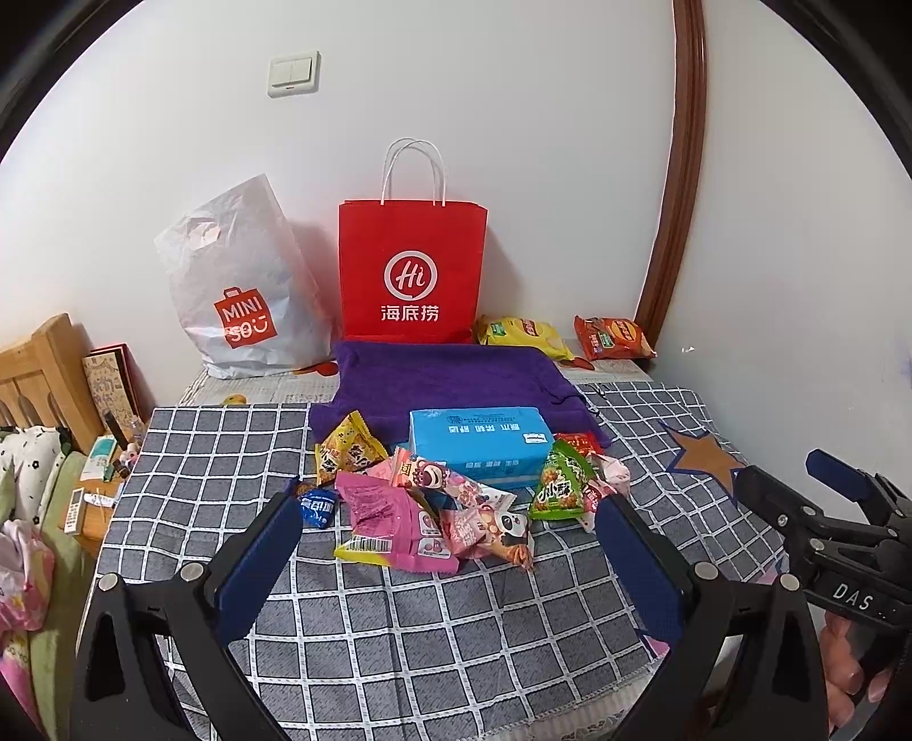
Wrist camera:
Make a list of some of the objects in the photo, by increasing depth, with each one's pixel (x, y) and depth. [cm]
- pink snack bag: [390, 529], 26.9 cm
- pink snack bag: [477, 532], 28.0 cm
- pink snack bag: [408, 469], 31.7 cm
- small blue snack packet: [317, 505], 32.0 cm
- green snack bag: [565, 473], 32.6 cm
- pink snack bag: [383, 470], 35.7 cm
- blue box: [507, 447], 35.7 cm
- pink snack bag: [614, 477], 36.4 cm
- yellow snack bag: [351, 447], 36.7 cm
- red chip bag: [586, 443], 42.8 cm
- white plastic bag: [243, 289], 44.1 cm
- purple towel: [385, 382], 53.2 cm
- red paper bag: [410, 271], 53.2 cm
- yellow snack bag: [507, 331], 65.0 cm
- red chip bag: [599, 338], 70.0 cm

